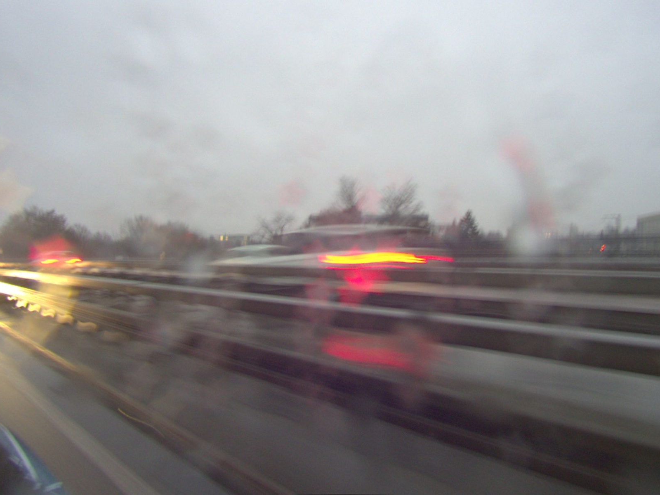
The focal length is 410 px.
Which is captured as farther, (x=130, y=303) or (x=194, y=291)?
(x=130, y=303)

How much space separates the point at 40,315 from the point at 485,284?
9284 millimetres

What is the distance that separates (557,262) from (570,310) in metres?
0.54

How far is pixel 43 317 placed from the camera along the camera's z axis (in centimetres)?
880

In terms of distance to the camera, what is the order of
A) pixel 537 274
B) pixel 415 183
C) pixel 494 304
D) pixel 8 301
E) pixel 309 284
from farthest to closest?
pixel 8 301 → pixel 309 284 → pixel 415 183 → pixel 494 304 → pixel 537 274

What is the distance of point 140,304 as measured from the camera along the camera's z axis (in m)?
8.86

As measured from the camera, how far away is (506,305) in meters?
3.92

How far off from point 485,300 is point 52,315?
9019 millimetres

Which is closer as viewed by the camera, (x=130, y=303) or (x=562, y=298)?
(x=562, y=298)

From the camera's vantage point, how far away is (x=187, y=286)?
7.94 metres

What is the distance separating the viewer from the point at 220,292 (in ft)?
22.9

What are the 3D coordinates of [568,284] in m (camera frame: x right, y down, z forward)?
(1.89, 0.29, 3.19)

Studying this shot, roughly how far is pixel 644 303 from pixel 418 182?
4072mm

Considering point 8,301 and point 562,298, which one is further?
point 8,301

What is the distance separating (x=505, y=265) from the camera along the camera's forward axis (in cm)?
354

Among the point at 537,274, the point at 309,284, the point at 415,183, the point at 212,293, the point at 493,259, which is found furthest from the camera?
the point at 309,284

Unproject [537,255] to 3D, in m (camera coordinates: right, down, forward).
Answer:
(1.77, 0.07, 3.44)

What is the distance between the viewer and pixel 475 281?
3751mm

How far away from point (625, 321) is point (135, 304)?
911cm

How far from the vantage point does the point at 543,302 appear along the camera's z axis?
3.72m

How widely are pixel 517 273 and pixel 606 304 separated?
2.48 feet

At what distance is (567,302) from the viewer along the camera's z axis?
3572mm

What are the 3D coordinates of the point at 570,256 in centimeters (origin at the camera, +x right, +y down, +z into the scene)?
(195, 7, 326)
